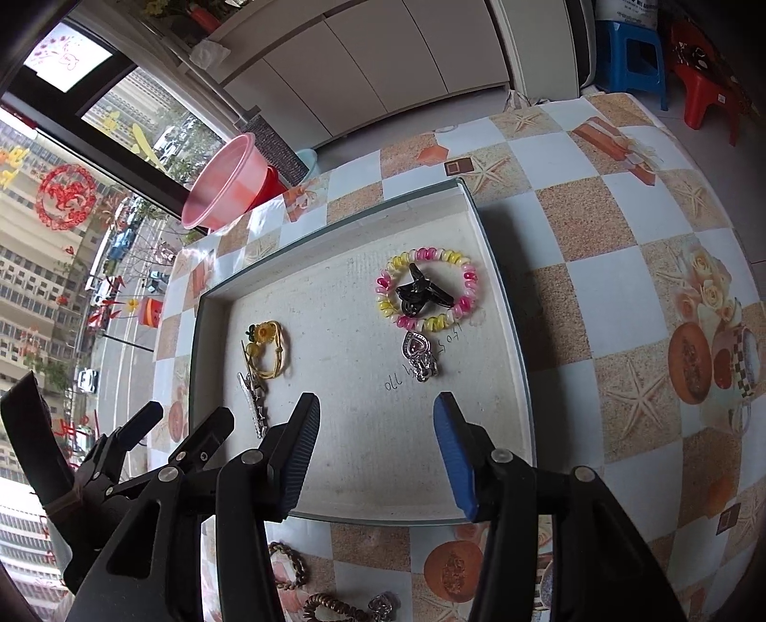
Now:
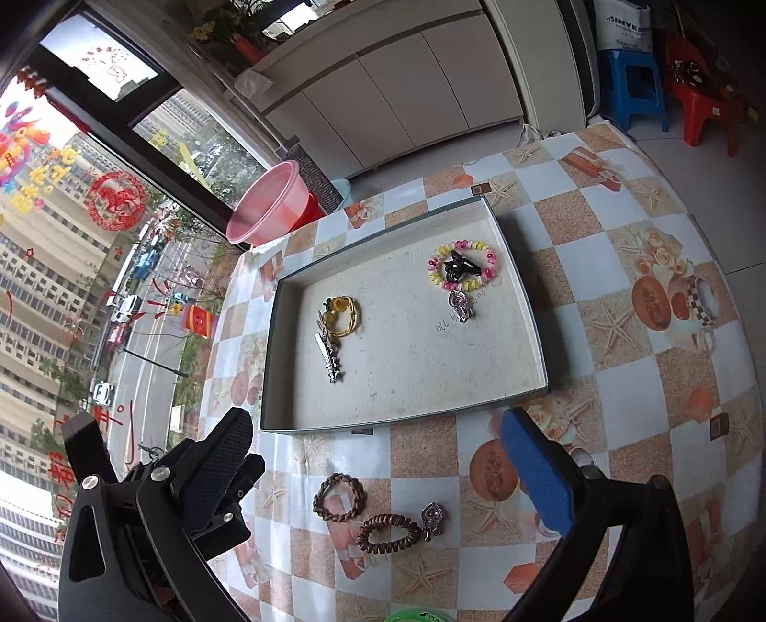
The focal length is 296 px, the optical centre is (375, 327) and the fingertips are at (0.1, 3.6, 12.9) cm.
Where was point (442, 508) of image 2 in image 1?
[393, 600]
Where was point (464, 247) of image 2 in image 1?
[430, 258]
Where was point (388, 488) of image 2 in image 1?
[332, 569]
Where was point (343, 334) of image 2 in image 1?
[269, 376]
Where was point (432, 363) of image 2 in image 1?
[378, 434]
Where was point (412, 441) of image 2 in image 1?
[355, 527]
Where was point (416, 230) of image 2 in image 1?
[359, 231]
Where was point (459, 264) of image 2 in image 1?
[421, 290]
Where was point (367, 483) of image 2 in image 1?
[309, 558]
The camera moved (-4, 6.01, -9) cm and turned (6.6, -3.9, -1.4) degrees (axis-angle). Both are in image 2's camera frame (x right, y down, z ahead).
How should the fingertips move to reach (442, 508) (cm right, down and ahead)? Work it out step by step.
In image 1: (393, 600)
Lens distortion: too large to triangulate
Depth ~ 21.1 cm
Right of the camera ~ 5.7 cm
Down from the camera ~ 15.3 cm
From the fingertips = (right, down, depth) - fingertips = (5.7, 15.3, 21.1) - (0.1, 3.6, 12.9) = (5.6, 11.7, 8.2) cm
Is that point where the fingertips would close? no
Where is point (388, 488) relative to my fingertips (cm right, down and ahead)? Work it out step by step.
In image 1: (332, 569)
Lens distortion: too large to triangulate
Depth ~ 24.2 cm
Right of the camera ~ 1.2 cm
Down from the camera ~ 14.8 cm
From the fingertips = (right, down, depth) - fingertips = (1.2, 14.8, 24.2) - (0.1, 3.6, 12.9) = (1.1, 11.2, 11.3) cm
Is that point where the fingertips would close? no
